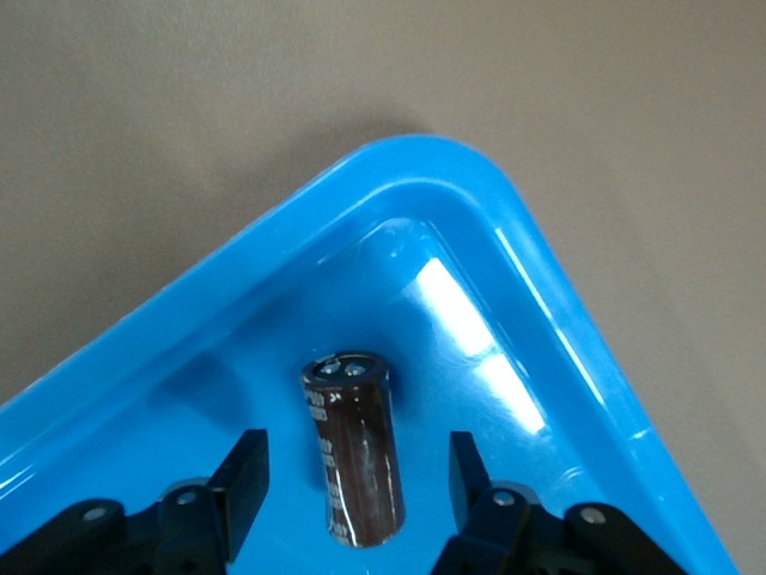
A ruler laid along the small dark cylindrical capacitor at column 347, row 383 would read about 7 cm.
